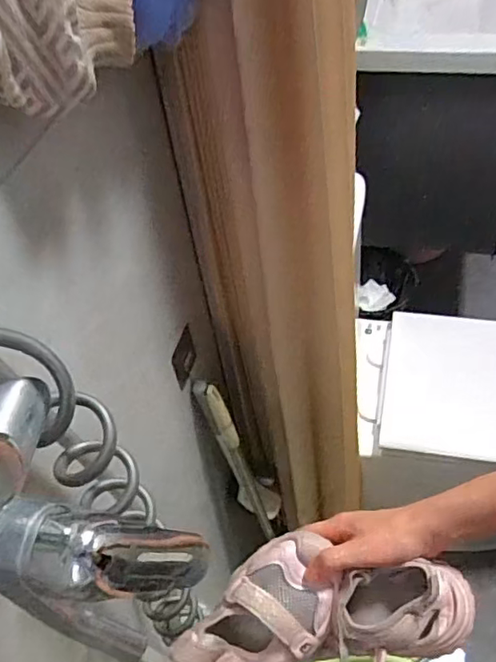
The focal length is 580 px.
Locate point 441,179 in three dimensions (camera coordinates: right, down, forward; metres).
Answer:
(0.470, -0.351, 1.441)

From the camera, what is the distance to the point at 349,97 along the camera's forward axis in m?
1.203

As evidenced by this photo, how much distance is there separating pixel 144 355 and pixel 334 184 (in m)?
0.898

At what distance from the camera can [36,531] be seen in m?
0.261

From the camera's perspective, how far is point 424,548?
0.466 m

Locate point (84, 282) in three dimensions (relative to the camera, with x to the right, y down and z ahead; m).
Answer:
(-0.133, -0.035, 0.499)

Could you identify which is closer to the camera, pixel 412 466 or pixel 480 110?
pixel 412 466

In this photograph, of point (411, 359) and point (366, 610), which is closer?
point (366, 610)

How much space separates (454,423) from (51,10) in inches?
36.51

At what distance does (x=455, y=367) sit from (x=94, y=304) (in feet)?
2.740

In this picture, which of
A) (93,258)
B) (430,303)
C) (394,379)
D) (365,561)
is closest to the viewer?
(365,561)

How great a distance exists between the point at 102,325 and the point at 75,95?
20.6 cm

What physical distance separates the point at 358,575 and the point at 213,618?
5.14 inches

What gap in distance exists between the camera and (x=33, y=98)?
373 mm

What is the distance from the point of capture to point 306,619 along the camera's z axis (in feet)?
1.525

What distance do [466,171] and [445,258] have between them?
44.1 cm

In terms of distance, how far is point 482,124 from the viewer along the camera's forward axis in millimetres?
1305

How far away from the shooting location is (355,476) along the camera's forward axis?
1070 mm

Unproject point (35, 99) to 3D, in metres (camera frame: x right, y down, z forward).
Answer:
(-0.123, -0.131, 0.373)

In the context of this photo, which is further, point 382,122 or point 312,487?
point 382,122

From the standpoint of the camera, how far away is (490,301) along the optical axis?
183.4cm

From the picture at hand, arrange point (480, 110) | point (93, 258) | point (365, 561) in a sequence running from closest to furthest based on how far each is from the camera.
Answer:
1. point (365, 561)
2. point (93, 258)
3. point (480, 110)

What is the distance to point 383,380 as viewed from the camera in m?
1.141
